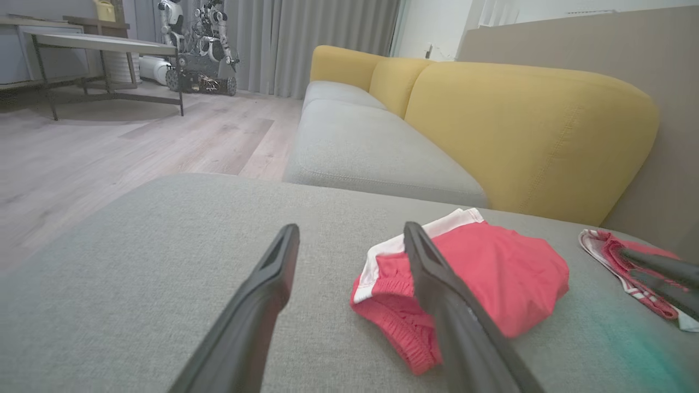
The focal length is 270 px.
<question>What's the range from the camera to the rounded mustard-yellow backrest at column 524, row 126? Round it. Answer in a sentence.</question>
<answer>It's about 0.70 metres away.</answer>
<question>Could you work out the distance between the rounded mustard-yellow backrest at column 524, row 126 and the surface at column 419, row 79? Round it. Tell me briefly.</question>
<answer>approx 0.94 metres</answer>
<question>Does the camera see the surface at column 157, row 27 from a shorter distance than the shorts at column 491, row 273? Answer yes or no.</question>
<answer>no</answer>
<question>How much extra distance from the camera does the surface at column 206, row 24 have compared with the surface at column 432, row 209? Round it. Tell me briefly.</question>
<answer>Estimated 2.26 metres.</answer>
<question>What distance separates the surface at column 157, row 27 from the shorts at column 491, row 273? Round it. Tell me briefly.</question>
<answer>Looks like 4.00 metres.</answer>
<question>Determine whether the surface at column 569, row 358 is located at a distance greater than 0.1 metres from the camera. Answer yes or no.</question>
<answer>yes</answer>
